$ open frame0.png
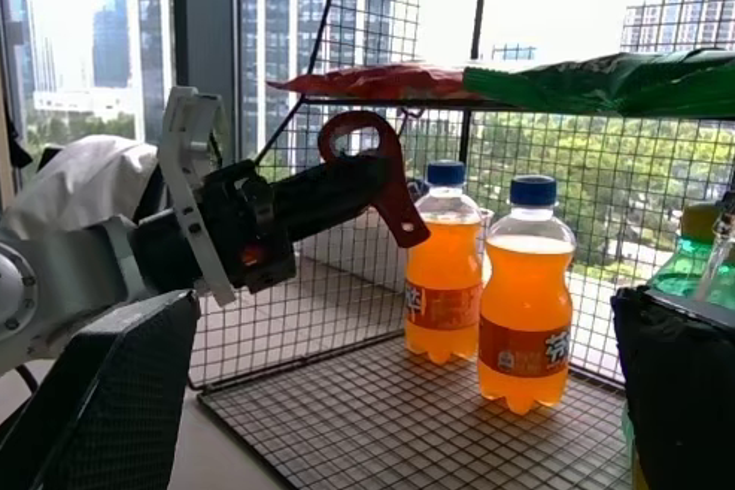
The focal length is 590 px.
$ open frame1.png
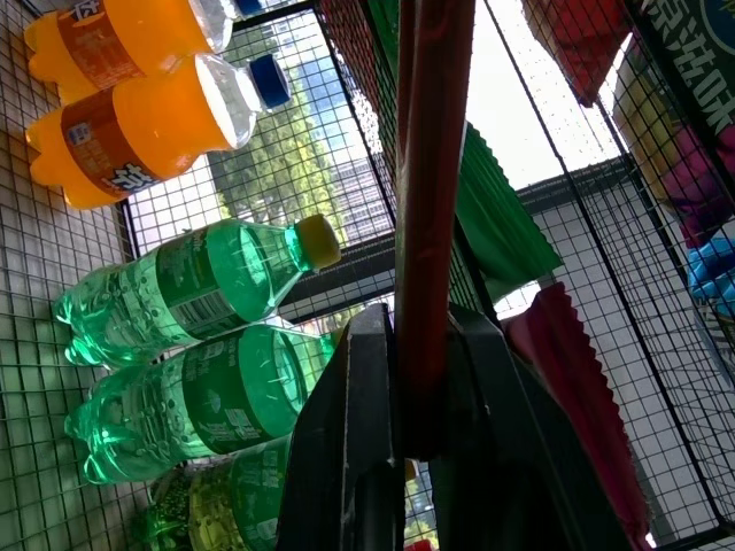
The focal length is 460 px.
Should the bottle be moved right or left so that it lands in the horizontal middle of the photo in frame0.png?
Left
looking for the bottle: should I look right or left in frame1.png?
Left
